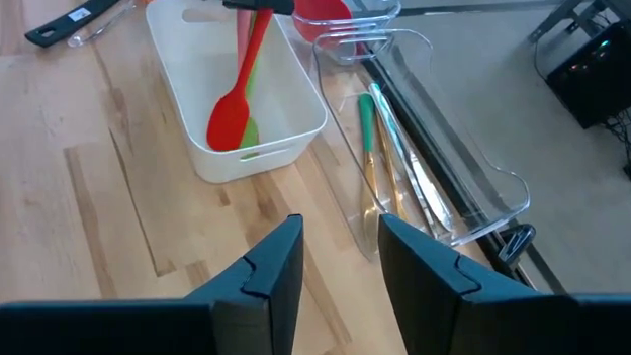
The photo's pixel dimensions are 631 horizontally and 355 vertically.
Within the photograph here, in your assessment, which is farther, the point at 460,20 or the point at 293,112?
the point at 460,20

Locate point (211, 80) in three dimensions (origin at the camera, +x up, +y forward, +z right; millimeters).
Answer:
(120, 406, -128)

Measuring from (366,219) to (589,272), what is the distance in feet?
6.118

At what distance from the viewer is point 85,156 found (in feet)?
1.070

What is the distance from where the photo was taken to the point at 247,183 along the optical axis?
0.366 meters

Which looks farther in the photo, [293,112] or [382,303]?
[293,112]

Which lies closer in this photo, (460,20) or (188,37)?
(188,37)

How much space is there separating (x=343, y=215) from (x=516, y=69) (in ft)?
8.145

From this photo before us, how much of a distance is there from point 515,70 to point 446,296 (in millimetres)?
2722

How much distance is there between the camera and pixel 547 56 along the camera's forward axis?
8.182ft

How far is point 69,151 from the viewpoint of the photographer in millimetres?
323

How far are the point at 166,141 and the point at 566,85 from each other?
106.89 inches

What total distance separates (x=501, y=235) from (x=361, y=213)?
189mm

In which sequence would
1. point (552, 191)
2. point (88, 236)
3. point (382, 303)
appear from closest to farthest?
point (88, 236) < point (382, 303) < point (552, 191)

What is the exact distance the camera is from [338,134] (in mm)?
437

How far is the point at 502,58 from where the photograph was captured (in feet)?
7.523

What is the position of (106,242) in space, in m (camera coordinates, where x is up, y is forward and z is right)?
(-0.059, 0.298, -0.190)

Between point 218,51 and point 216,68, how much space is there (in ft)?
0.074

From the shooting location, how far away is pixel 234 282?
0.207ft

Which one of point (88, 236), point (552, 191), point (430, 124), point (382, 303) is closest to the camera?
point (88, 236)

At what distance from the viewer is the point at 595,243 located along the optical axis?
5.724 ft

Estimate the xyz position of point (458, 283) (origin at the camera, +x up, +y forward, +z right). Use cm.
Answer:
(-2.0, 6.3, 2.7)

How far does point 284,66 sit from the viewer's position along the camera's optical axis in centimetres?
38.1
